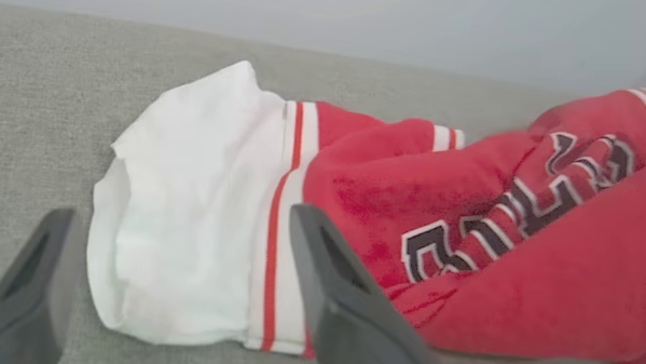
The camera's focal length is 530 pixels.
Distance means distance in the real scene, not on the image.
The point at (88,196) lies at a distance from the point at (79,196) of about 0.4 centimetres.
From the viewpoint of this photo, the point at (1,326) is 6.8 centimetres away.
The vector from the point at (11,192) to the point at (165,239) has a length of 6.3 centimetres.
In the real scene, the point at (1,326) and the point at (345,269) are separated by 5.6 centimetres, point to point.
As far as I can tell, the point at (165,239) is 18.7 centimetres from the camera.
